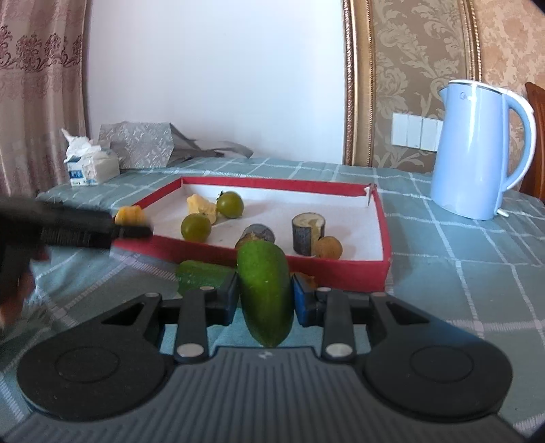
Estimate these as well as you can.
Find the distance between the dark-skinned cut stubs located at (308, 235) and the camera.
Somewhere near 249mm.
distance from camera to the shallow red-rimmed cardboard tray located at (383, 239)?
Roughly 233mm from the viewpoint.
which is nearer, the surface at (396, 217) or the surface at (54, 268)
The surface at (54, 268), by the look of it.
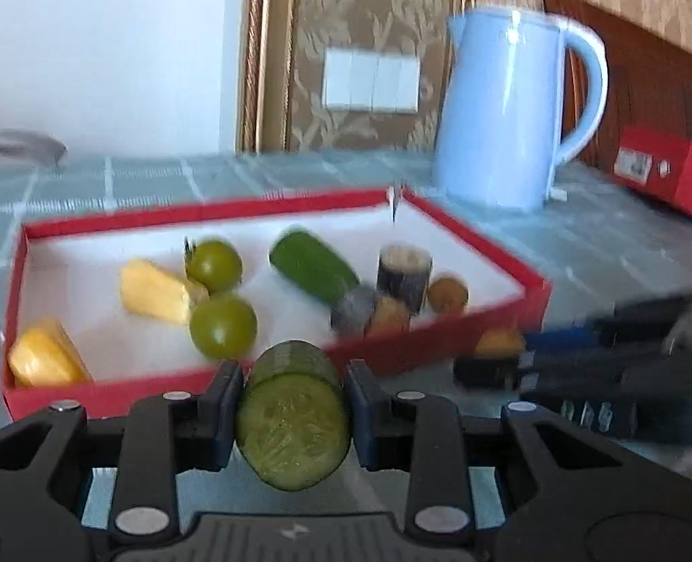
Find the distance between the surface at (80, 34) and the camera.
Somewhere near 617mm.
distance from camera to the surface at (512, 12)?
Roughly 502mm from the viewpoint.
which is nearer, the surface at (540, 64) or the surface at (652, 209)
The surface at (540, 64), by the look of it.
